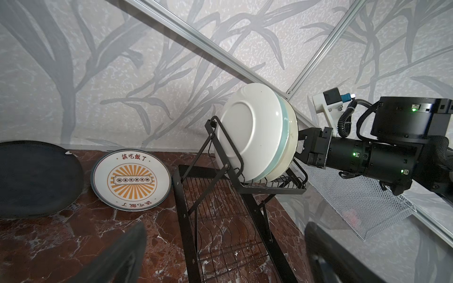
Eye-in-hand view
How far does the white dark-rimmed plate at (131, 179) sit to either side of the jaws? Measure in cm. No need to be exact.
left: 26
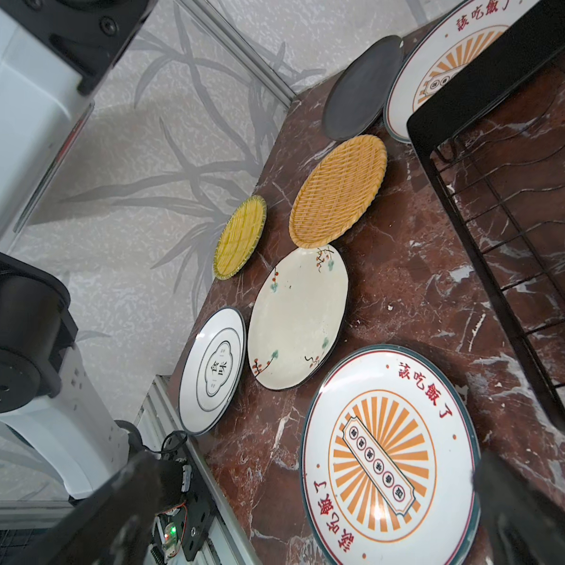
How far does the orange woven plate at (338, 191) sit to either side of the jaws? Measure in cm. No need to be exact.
right: 4
